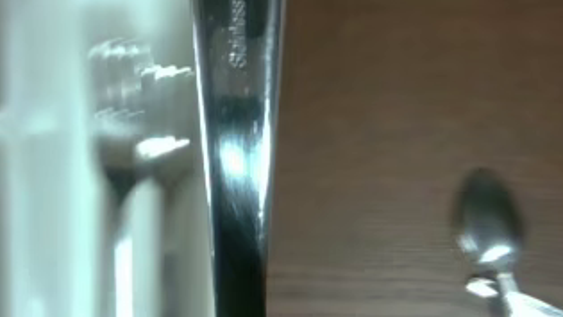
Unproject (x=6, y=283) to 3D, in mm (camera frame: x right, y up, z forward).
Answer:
(-127, -58, 257)

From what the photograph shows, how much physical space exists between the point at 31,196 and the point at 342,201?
0.141 meters

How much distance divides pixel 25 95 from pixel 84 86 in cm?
2.6

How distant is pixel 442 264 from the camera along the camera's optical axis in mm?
279

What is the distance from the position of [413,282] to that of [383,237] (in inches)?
1.06

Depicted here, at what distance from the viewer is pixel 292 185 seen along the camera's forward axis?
0.875 feet

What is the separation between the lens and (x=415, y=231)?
0.275m

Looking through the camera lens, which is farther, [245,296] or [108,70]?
[108,70]

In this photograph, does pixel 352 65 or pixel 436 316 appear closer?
pixel 352 65

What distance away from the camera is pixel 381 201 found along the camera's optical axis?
0.891 feet

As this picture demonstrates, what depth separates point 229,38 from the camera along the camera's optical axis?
0.077m

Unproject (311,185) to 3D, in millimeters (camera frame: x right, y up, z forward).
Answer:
(13, -12, 268)

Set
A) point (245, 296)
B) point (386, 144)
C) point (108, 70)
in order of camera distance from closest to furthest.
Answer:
point (245, 296) < point (108, 70) < point (386, 144)

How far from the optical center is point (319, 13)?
257mm

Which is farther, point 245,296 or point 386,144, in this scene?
point 386,144

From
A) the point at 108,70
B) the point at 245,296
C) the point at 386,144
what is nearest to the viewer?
the point at 245,296

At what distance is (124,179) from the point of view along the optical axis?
255 millimetres

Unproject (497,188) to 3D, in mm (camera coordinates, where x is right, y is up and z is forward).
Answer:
(100, -14, 276)

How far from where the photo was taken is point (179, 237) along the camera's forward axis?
0.854 ft

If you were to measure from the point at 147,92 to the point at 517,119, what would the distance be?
16.8cm

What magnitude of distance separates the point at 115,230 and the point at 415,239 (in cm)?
13.9

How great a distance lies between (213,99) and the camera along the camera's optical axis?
0.079 m

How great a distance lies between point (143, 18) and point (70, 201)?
0.087 meters
